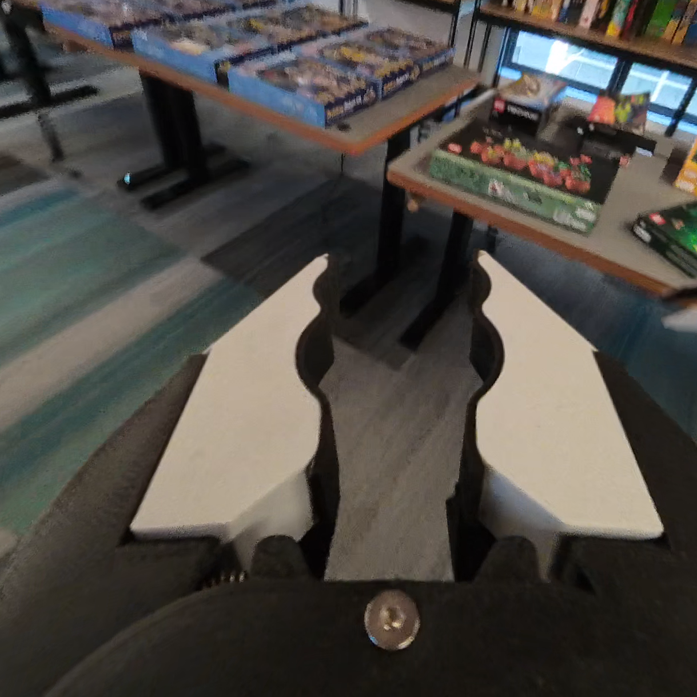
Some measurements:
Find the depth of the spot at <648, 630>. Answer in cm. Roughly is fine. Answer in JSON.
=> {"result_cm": 5}
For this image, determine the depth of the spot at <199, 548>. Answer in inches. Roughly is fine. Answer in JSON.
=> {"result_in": 3}
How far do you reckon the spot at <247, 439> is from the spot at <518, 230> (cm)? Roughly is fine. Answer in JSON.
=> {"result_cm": 96}
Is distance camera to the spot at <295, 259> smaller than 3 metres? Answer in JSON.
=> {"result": true}
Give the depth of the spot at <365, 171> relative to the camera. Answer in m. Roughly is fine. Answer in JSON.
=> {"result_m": 2.34}
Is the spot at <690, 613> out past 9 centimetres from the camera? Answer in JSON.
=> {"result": false}
